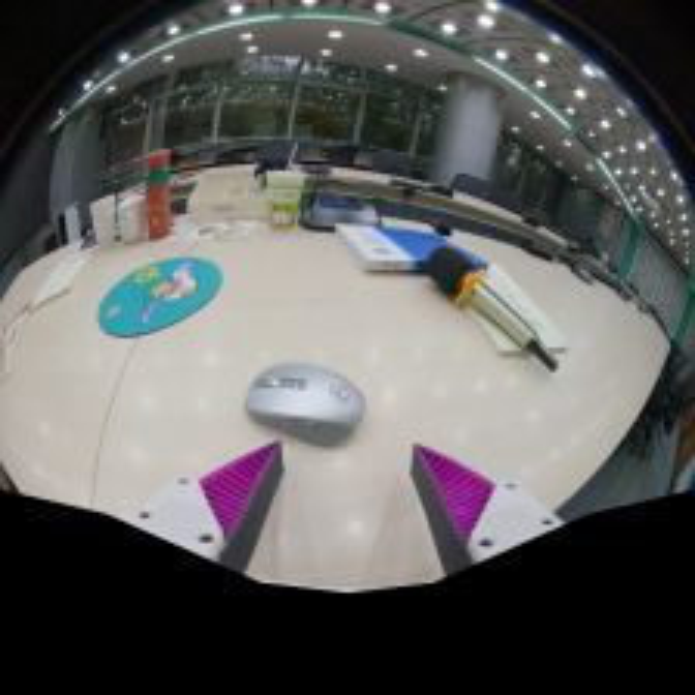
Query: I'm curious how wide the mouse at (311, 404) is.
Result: 5.9 centimetres
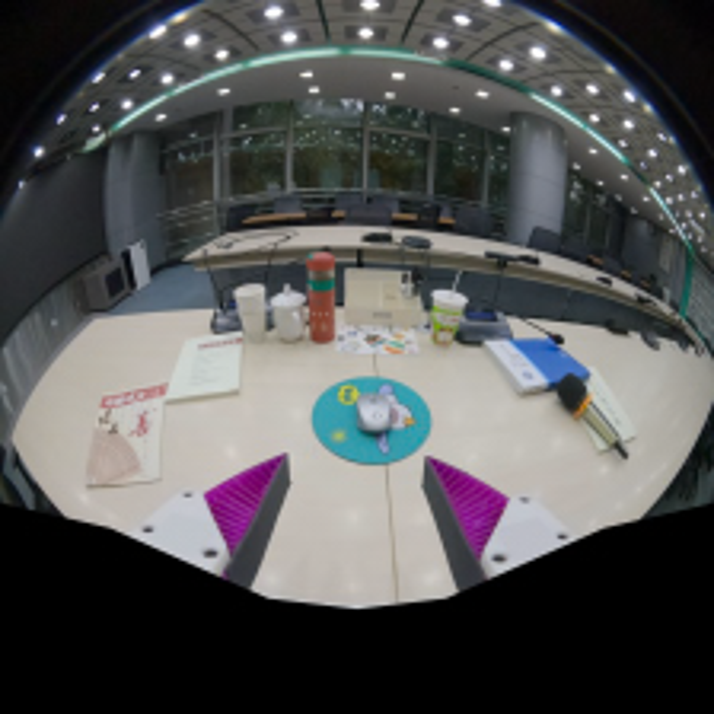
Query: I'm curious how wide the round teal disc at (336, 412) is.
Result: 21.3 centimetres
